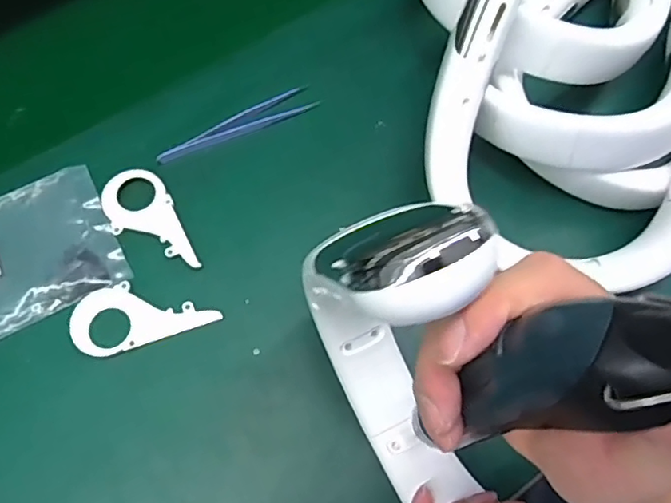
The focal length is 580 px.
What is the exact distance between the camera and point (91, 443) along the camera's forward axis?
0.358 meters

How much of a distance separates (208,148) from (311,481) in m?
0.251

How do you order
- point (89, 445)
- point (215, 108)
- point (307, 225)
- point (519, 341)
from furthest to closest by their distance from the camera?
point (215, 108) → point (307, 225) → point (89, 445) → point (519, 341)

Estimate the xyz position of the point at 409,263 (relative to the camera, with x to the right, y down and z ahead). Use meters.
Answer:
(0.023, 0.004, 0.177)

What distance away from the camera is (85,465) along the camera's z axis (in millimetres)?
353

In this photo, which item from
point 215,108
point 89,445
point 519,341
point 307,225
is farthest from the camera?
point 215,108

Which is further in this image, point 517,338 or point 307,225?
point 307,225

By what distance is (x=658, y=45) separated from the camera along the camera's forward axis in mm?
466

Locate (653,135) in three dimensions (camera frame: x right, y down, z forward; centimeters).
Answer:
(20.5, -7.5, 37.3)

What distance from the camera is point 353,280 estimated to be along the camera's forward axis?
0.183 meters

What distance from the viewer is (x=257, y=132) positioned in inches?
17.85

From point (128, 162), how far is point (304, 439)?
0.791ft

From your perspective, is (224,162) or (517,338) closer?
(517,338)

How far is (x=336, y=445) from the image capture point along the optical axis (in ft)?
1.203

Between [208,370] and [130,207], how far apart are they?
133 millimetres

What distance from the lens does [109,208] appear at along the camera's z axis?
41.7cm

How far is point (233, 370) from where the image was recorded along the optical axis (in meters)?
0.383

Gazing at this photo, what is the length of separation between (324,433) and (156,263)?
0.162m

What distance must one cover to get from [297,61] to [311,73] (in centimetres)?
2.5

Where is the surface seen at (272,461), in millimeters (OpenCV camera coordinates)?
(-39, 132, 364)

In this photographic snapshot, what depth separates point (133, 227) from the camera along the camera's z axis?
0.413 metres

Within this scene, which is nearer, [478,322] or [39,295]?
[478,322]

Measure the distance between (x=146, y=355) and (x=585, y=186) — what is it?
0.325 meters
